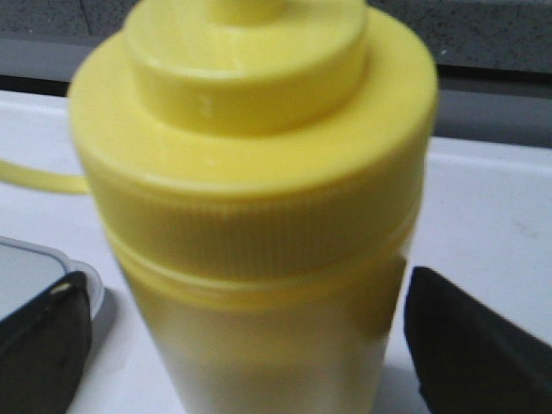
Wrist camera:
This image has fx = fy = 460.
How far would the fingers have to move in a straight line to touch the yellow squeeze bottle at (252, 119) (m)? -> 0.069m
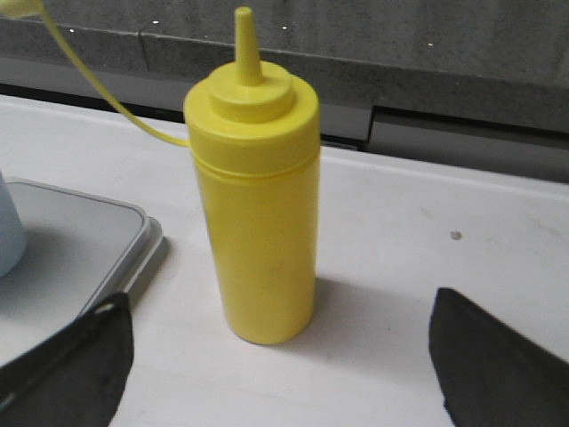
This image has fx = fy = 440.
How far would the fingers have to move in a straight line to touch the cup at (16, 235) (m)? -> 0.242m
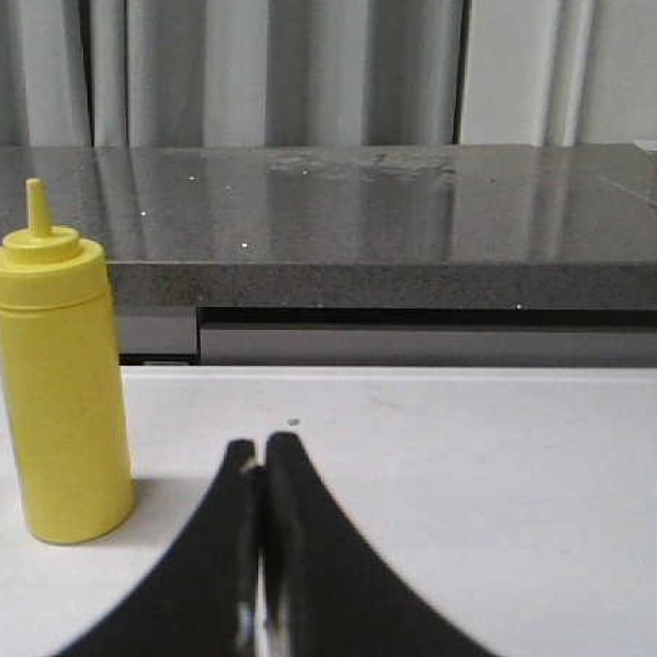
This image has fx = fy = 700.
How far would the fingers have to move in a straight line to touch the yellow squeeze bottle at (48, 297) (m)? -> 0.255m
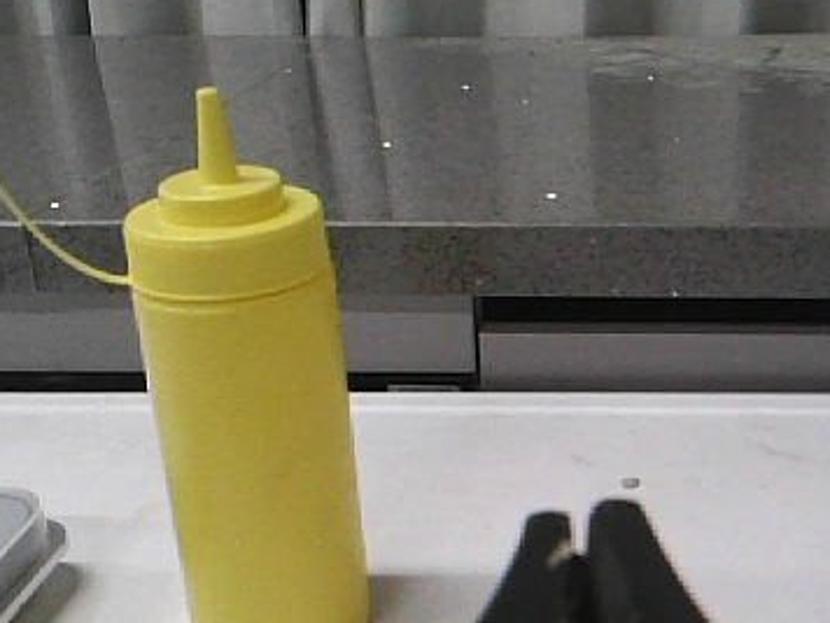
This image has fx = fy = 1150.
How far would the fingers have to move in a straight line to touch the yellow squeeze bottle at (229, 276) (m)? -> 0.256m
